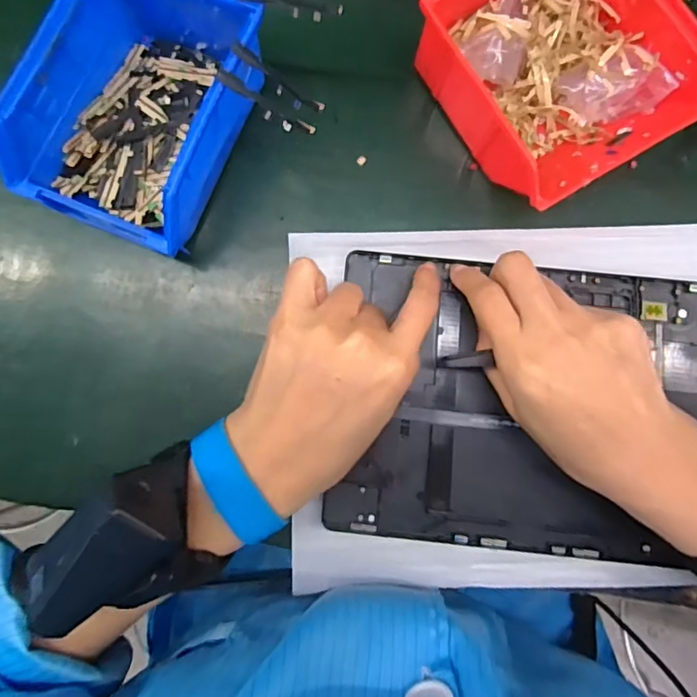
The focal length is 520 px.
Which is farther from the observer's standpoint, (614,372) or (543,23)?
(543,23)

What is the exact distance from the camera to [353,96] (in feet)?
1.021

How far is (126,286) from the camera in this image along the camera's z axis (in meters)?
0.310

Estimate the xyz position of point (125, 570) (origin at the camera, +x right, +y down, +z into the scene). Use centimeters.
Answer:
(-8.5, 8.0, 21.3)

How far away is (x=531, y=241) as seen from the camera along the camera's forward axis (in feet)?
0.998

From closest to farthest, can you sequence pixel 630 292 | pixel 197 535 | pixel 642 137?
pixel 197 535
pixel 642 137
pixel 630 292

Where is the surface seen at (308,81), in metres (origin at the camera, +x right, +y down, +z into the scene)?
(-0.026, -0.175, 0.306)

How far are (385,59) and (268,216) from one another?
133mm

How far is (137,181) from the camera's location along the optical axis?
0.284 meters

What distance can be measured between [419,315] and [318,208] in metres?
0.104

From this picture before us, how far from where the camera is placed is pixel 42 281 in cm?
31.0

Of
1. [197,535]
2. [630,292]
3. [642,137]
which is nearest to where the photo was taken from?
[197,535]

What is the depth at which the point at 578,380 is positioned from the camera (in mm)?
247

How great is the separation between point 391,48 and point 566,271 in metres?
0.183

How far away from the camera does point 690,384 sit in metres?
0.312

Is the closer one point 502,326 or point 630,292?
point 502,326

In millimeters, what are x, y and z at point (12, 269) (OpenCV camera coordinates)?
(-208, -52, 309)

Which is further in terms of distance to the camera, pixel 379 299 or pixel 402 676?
pixel 379 299

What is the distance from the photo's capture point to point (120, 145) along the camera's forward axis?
0.936 ft

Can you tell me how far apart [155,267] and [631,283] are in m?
0.286

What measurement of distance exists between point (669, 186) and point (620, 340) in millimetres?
137

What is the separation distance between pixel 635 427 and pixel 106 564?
8.99 inches

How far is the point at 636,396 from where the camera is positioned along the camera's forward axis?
9.89 inches
